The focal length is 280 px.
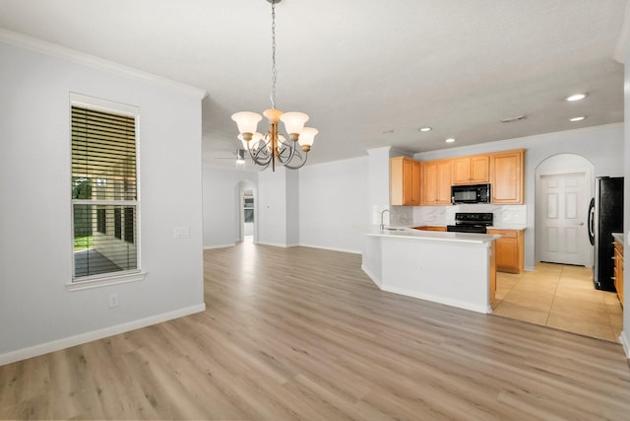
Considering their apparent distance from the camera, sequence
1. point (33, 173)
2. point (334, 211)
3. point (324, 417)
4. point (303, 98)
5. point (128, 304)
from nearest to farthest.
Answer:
point (324, 417) → point (33, 173) → point (128, 304) → point (303, 98) → point (334, 211)

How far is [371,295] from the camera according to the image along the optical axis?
4.05 m

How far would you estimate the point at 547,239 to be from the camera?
6.40 meters

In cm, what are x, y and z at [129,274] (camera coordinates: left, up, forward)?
(190, -65, 288)

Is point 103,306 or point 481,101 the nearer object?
point 103,306

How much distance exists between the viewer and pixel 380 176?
6371mm

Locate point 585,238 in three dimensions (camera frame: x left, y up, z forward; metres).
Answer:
(-5.69, -0.58, 5.92)

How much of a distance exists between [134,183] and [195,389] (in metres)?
2.10

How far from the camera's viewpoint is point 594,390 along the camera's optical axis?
1.94 metres

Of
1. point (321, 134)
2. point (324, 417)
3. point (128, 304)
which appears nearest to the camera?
point (324, 417)

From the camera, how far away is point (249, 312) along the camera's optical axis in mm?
3426

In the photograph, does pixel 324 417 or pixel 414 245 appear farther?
pixel 414 245

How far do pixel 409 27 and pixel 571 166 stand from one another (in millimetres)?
6137

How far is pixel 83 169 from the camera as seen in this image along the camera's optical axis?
2.67m

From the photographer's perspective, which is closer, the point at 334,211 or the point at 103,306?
the point at 103,306

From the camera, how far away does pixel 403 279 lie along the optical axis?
4094mm

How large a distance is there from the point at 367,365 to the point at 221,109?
3550 millimetres

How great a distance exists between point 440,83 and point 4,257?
438 centimetres

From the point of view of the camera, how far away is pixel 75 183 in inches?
103

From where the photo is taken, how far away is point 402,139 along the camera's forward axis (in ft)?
18.1

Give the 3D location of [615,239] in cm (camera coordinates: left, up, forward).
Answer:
(-388, -37, 363)

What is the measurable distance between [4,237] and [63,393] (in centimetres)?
134

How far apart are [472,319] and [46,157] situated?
4.48m
